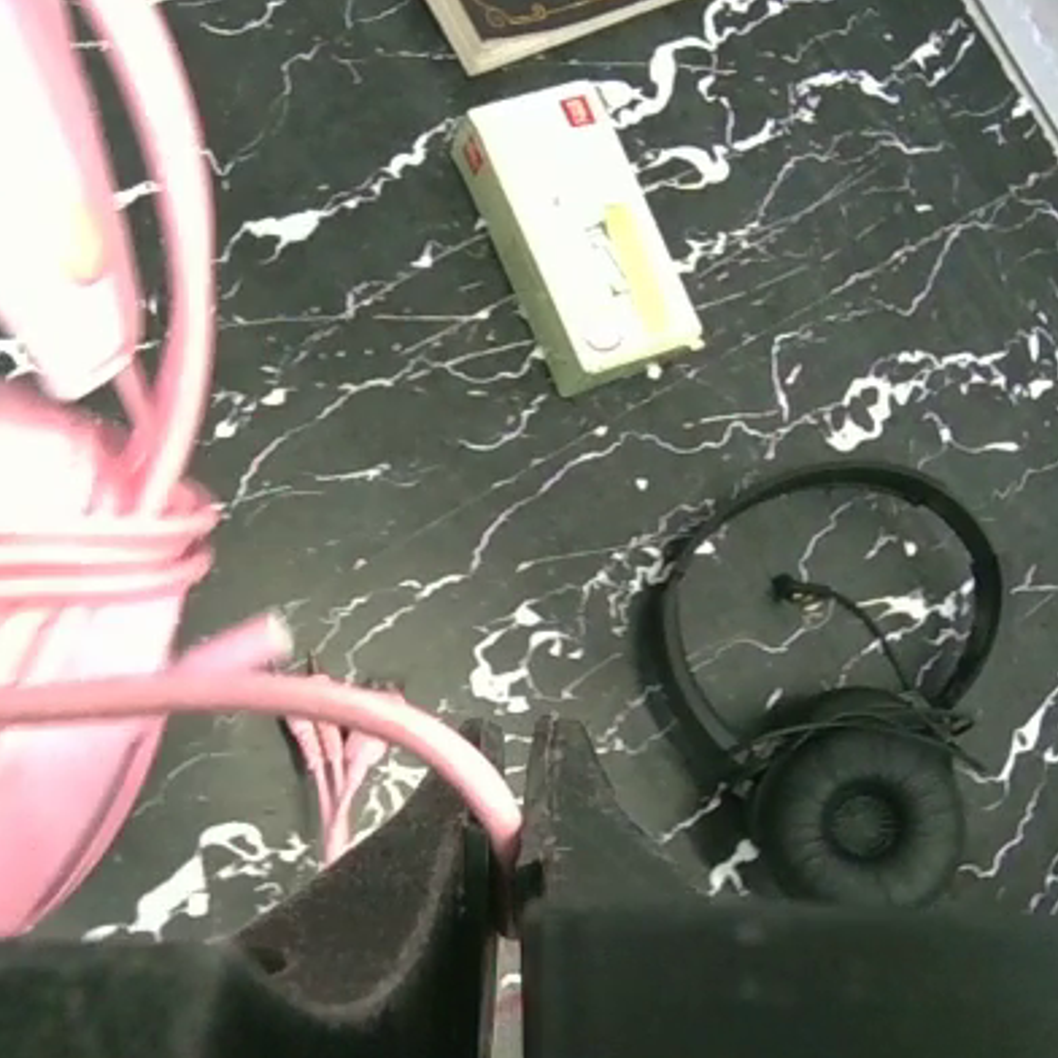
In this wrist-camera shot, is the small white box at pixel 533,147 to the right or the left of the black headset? Left
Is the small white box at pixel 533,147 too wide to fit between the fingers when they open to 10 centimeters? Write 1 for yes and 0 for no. 0
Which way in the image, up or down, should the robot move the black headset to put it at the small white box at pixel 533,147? Up
